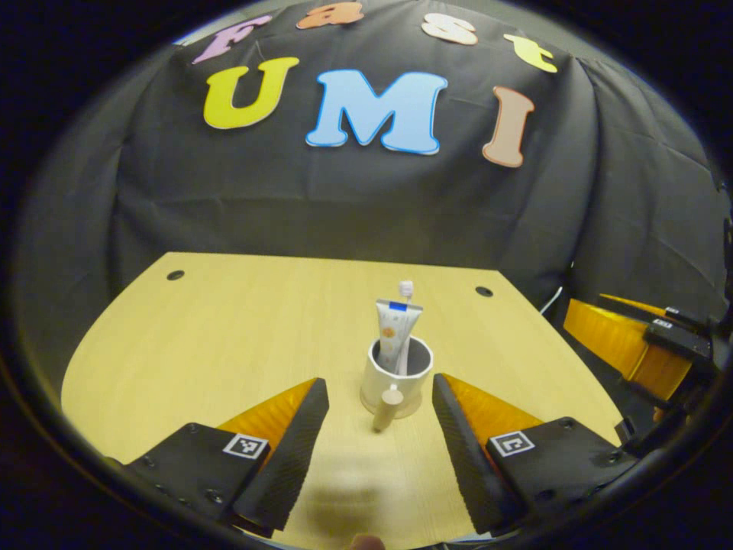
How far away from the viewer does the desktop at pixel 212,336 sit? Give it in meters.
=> 0.355 m
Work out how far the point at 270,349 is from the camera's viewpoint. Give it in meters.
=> 0.360 m
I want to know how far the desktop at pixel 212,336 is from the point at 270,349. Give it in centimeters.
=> 11.6 cm
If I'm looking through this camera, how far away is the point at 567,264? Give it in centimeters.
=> 66.0 cm
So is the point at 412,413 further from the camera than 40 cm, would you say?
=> nope
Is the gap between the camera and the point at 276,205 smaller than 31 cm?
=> nope
